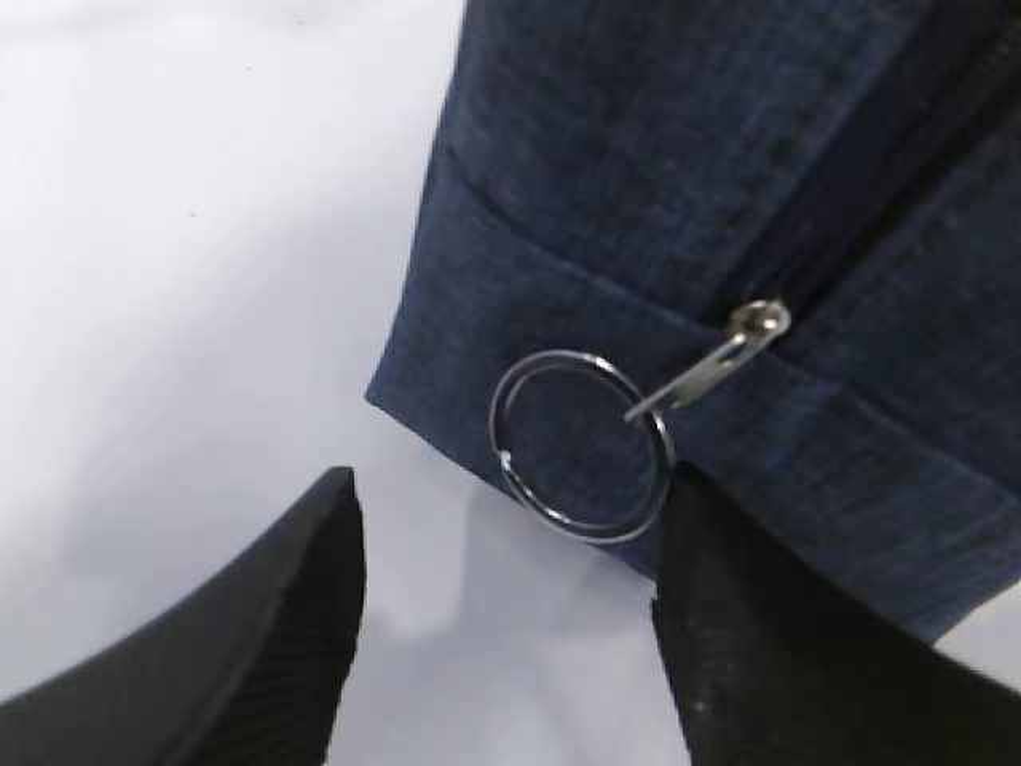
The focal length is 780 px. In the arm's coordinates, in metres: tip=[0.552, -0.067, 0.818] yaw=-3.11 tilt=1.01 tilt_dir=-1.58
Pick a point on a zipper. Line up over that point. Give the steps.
Zipper: at (951, 80)
Spot straight below the gripper: (482, 630)
Gap right in the image ≈ 0.039 m
Gap up in the image ≈ 0.018 m
Image right, in the arm's axes = (cos(yaw), sin(yaw)) = (cos(-3.11), sin(-3.11)) = (-1.000, -0.032)
Image up, in the arm's axes = (-sin(yaw), cos(yaw)) = (0.032, -1.000)
Move = gap right * image right + gap up * image up = 0.039 * (-1.000, -0.032) + 0.018 * (0.032, -1.000) = (-0.038, -0.019) m
Goal = tip + move = (0.552, -0.067) + (-0.038, -0.019) = (0.514, -0.086) m
Length of the move = sqrt((-0.038)^2 + (-0.019)^2) = 0.042 m
Lined up before the move (within 0.02 m)? 0.042 >= 0.02, so no
